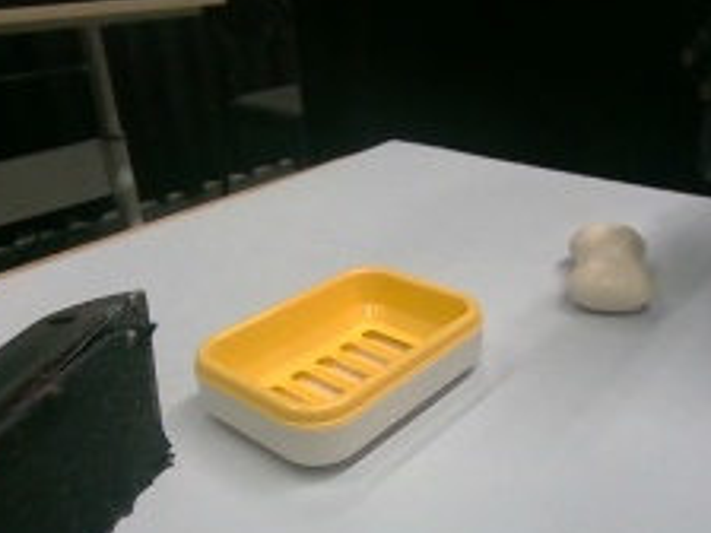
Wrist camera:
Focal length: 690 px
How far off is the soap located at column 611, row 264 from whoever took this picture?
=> about 403 mm
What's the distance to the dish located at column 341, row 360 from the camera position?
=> about 363 mm
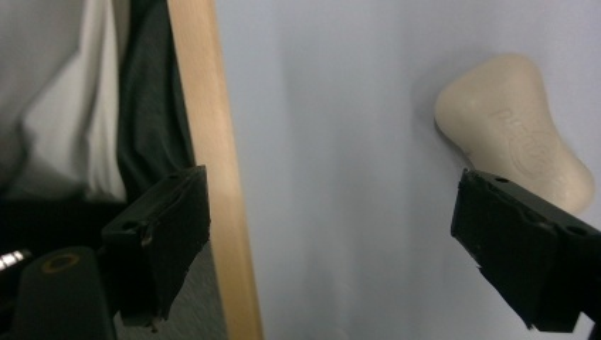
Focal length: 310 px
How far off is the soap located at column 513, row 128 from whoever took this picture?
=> about 141 mm
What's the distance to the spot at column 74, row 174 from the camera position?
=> about 257 mm
